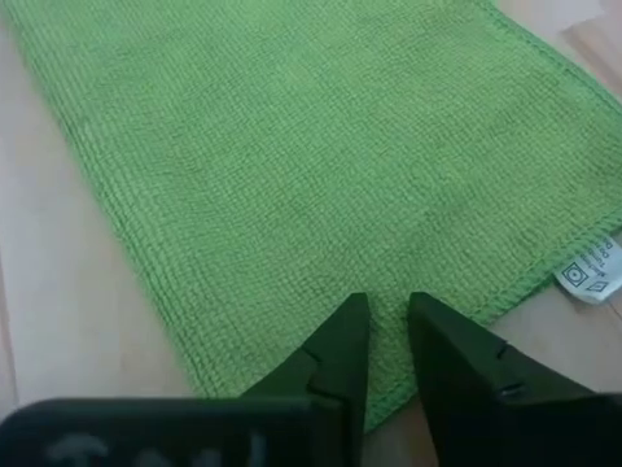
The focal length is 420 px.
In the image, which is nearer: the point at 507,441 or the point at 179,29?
the point at 507,441

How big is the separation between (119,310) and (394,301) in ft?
0.25

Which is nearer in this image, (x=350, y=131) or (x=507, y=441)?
(x=507, y=441)

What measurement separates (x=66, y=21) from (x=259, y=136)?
95mm

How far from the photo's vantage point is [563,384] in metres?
0.06

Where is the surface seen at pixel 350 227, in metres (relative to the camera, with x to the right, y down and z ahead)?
(0.011, -0.002, 0.118)

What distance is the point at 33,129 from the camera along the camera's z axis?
149mm

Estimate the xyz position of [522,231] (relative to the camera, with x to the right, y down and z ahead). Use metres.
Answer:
(0.058, -0.001, 0.109)

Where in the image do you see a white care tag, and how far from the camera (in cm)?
(601, 274), 10.2 cm

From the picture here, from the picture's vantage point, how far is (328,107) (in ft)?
0.44

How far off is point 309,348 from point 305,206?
0.06 metres

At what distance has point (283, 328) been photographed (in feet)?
0.36

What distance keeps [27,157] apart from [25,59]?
0.143 ft

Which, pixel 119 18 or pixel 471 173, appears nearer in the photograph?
pixel 471 173

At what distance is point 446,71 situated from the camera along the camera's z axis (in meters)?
0.13

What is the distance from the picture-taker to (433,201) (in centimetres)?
11.7

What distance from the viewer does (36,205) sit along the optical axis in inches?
5.38

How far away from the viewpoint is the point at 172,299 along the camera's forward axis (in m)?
0.12
